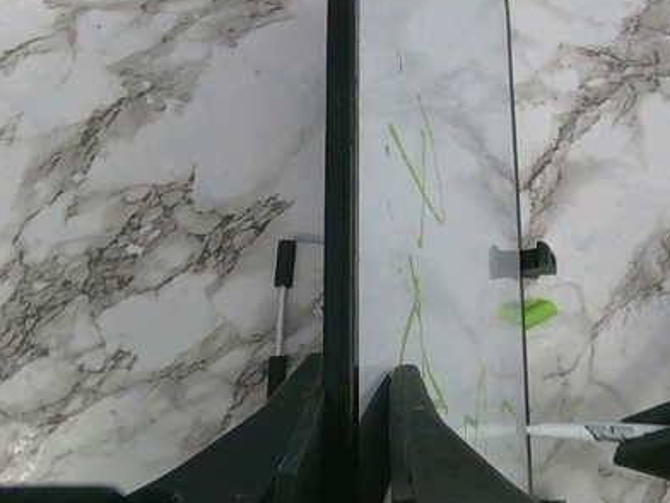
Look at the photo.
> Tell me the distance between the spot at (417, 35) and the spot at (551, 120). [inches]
Approximately 11.9 in.
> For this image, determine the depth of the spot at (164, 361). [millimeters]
Approximately 351 mm.
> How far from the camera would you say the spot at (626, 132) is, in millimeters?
Approximately 488 mm.
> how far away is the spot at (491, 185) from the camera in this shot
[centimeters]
Approximately 30.8 cm.
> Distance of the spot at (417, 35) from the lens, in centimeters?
Approximately 19.7 cm.
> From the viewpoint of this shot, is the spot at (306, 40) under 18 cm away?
No.
